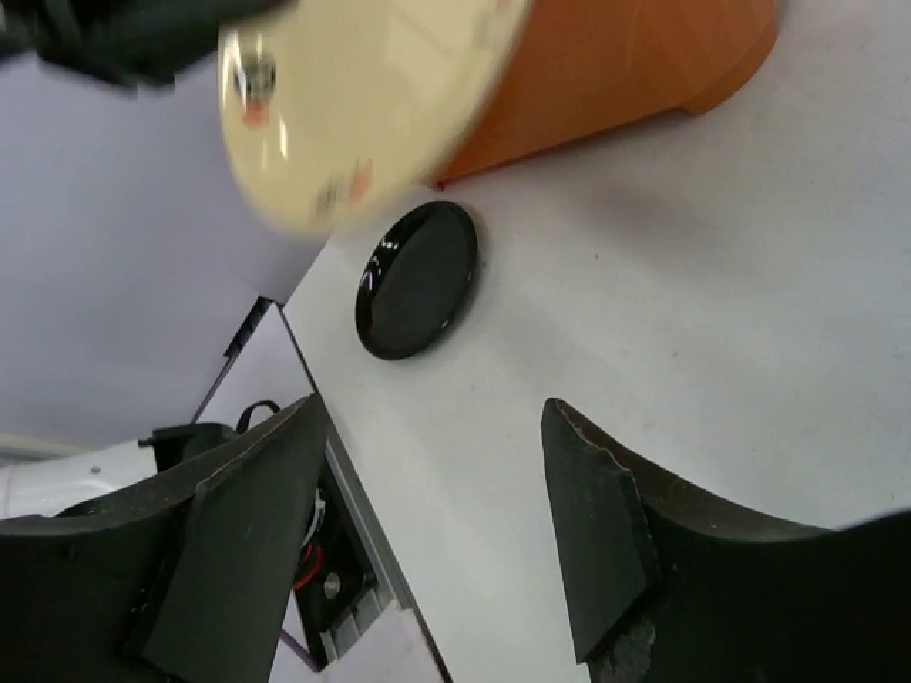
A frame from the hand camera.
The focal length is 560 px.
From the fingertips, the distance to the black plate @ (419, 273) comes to 36.9 cm.
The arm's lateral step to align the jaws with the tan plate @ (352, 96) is 2.8 cm left.
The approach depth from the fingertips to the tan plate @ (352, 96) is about 9.7 cm.
